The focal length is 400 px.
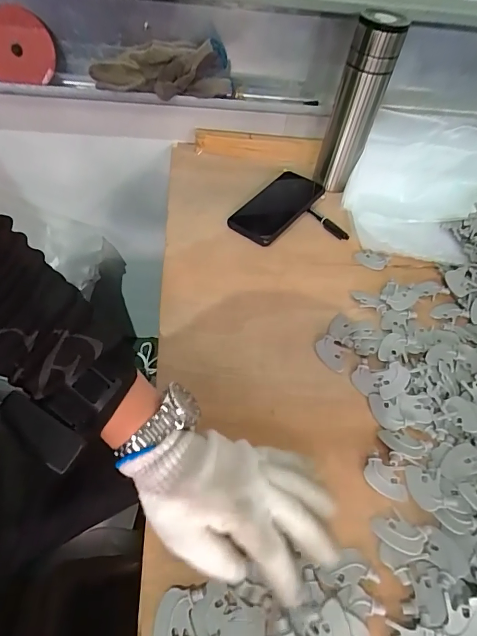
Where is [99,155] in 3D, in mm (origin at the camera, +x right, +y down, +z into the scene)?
(-252, -295, 728)

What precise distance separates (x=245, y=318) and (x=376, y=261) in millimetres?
223

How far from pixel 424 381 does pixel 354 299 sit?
137mm

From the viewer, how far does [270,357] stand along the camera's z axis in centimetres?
45.9

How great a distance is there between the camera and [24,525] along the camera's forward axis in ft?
1.373

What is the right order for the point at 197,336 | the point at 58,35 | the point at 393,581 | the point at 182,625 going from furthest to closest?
the point at 58,35 → the point at 197,336 → the point at 393,581 → the point at 182,625

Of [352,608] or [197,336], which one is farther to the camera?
[197,336]

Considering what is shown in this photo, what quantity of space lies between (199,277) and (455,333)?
1.076 feet

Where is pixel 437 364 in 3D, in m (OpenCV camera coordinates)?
(0.225, 0.052, 0.459)

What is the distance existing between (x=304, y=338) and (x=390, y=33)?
41.3cm

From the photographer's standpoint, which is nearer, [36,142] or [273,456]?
[273,456]

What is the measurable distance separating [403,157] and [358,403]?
17.02 inches

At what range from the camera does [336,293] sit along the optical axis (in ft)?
1.747

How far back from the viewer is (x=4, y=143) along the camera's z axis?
68.4 cm

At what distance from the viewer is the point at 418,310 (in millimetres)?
524

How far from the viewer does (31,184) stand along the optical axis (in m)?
0.750

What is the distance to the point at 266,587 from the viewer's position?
1.016ft

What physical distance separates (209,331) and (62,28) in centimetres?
50.0

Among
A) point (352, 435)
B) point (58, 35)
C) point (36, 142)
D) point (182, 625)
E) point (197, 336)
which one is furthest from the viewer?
point (36, 142)

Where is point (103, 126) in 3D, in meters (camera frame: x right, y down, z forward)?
(-0.226, -0.321, 0.671)

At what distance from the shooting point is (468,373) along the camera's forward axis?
1.530 feet

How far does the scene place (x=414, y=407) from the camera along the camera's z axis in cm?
43.0

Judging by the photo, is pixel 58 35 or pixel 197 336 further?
pixel 58 35
